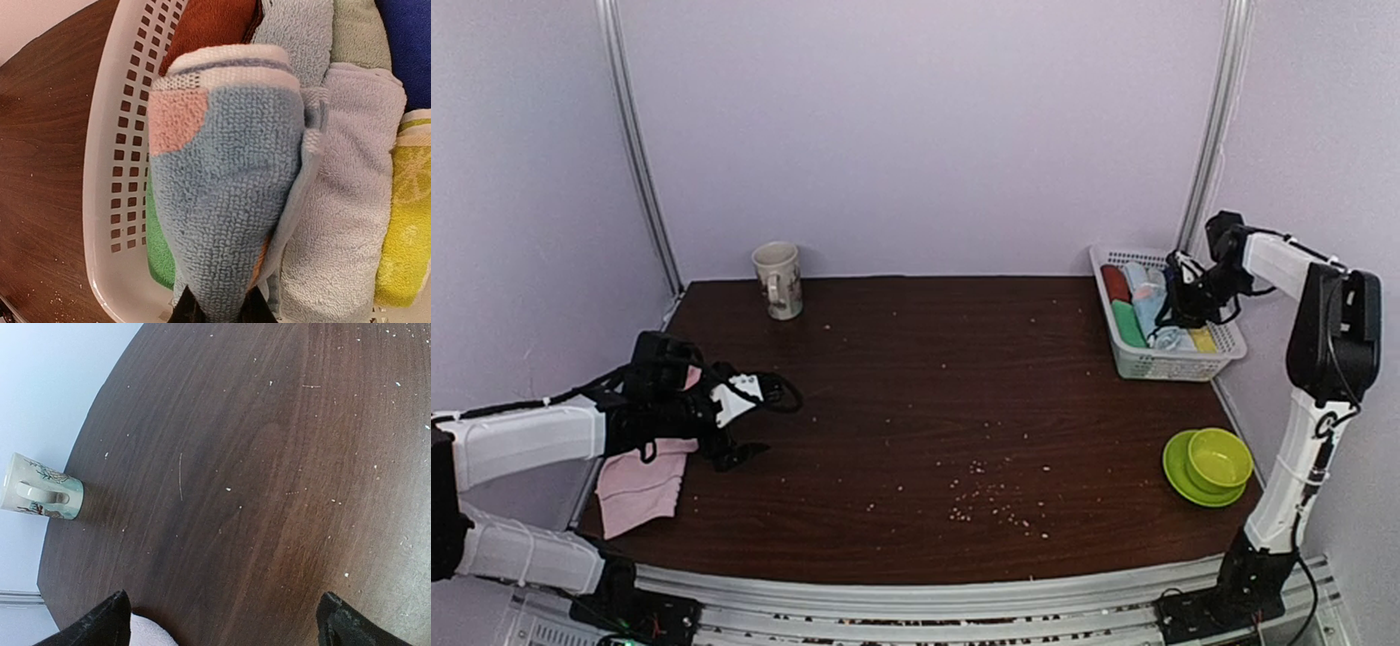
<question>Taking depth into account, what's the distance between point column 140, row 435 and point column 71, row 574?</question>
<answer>Around 26.7 cm, point to point.</answer>
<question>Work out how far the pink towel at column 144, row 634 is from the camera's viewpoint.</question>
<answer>About 19.1 cm from the camera.</answer>
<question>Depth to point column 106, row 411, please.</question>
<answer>38.0 cm, roughly.</answer>
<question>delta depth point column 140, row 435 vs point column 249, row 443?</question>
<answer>Something like 8.8 cm.</answer>
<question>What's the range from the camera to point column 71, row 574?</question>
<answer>That's 31.4 cm.</answer>
